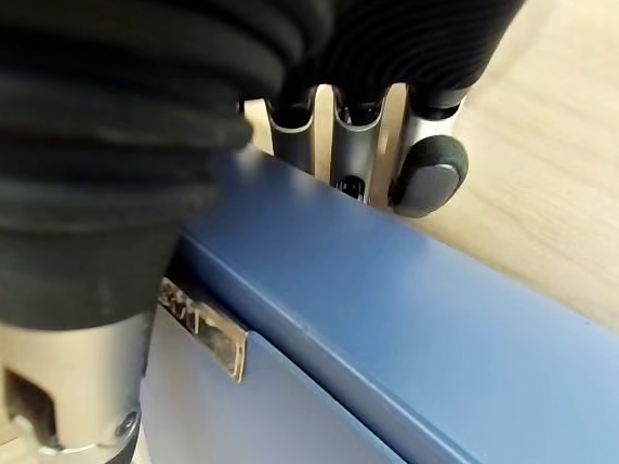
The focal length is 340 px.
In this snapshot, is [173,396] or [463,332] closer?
[463,332]

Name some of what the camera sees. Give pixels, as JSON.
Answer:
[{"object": "small metal label holder", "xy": [205, 332]}, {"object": "blue folder", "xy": [383, 339]}]

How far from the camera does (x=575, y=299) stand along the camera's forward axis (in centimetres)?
14.2

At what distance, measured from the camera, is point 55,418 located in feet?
0.21

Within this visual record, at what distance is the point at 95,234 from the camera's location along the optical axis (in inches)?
1.92

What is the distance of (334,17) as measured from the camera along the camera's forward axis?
68 mm

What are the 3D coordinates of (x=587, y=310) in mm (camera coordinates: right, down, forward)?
(106, 31, 140)

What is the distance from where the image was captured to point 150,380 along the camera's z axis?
0.12m

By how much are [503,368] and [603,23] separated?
0.423 feet

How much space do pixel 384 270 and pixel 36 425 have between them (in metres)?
0.08

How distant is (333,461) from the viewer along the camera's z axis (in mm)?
69

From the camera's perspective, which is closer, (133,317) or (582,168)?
(133,317)

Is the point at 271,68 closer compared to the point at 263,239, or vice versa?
the point at 271,68

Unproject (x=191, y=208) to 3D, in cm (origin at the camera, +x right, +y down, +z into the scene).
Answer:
(-2.1, -0.4, 5.9)

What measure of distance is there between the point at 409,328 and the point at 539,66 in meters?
0.12

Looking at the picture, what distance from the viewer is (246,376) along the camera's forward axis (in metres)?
0.08

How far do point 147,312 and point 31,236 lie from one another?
26 millimetres

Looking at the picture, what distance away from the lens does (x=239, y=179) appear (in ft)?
0.35
